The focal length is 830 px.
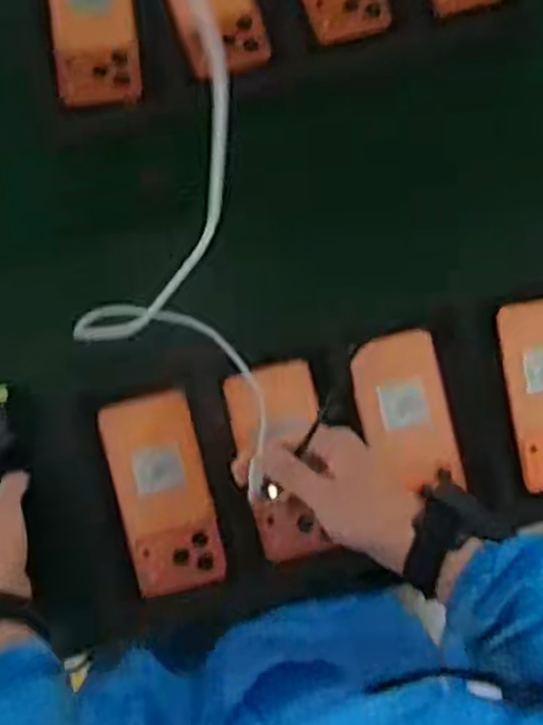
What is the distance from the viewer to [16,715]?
488 millimetres

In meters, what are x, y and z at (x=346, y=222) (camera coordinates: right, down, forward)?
(0.066, -0.125, 0.747)

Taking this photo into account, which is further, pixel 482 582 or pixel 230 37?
pixel 230 37

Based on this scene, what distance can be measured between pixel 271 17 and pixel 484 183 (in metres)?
0.251

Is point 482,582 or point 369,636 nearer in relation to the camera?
point 482,582

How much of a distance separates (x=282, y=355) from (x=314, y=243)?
0.104m

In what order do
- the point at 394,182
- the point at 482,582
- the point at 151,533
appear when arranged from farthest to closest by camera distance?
the point at 394,182 > the point at 151,533 > the point at 482,582

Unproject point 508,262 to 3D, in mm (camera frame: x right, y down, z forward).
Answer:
(209, -88, 745)

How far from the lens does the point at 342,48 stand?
0.784 metres

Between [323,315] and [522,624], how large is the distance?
1.066ft

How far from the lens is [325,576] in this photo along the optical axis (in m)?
0.762

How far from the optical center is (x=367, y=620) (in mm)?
651

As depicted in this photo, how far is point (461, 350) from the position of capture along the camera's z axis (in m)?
0.739

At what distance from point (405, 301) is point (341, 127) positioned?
6.74 inches

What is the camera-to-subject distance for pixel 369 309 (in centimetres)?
73.8

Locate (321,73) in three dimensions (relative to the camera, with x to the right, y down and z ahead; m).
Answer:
(0.046, -0.269, 0.774)

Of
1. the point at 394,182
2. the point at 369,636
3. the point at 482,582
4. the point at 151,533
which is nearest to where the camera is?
the point at 482,582

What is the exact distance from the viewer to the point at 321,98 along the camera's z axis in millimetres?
768

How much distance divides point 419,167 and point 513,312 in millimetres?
157

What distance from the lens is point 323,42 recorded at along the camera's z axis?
776 mm

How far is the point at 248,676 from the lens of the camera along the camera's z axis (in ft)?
1.869

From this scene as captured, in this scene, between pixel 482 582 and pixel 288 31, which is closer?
pixel 482 582

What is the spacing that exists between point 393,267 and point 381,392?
112 millimetres
